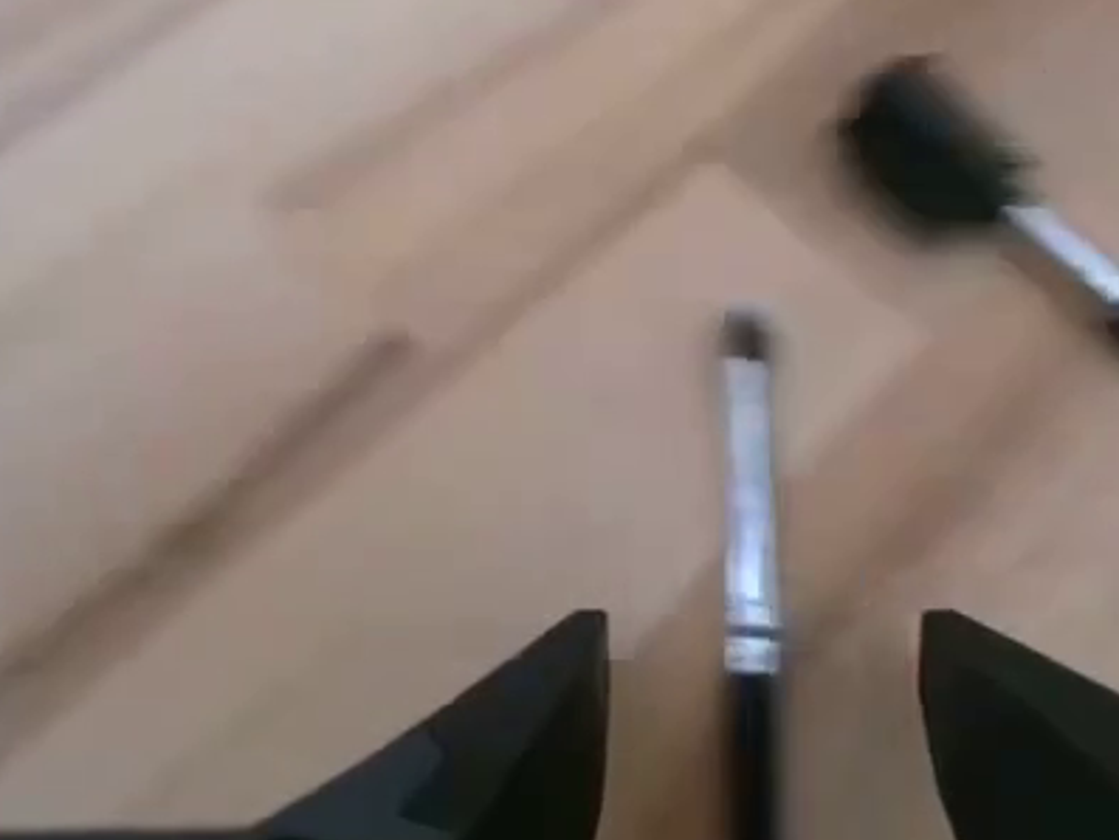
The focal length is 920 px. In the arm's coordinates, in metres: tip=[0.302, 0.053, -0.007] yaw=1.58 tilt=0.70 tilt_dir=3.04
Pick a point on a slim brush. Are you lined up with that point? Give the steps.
Slim brush: pixel (751, 587)
Going straight down, the gripper lands at: (765, 663)
Offset right in the picture ≈ -0.001 m
Offset up in the picture ≈ 0.010 m
Picture right, in the arm's axes = (cos(yaw), sin(yaw)) = (cos(1.58), sin(1.58)) = (-0.009, 1.000)
Picture up, in the arm's axes = (-sin(yaw), cos(yaw)) = (-1.000, -0.009)
Move = offset right × picture right + offset up × picture up = -0.001 × (-0.009, 1.000) + 0.010 × (-1.000, -0.009) = (-0.010, -0.001) m
New position = tip + move = (0.302, 0.053) + (-0.010, -0.001) = (0.292, 0.052) m
Distance to move = √((-0.010)² + (-0.001)²) = 0.010 m
Lined up (within 0.02 m)? 0.010 < 0.02, so yes
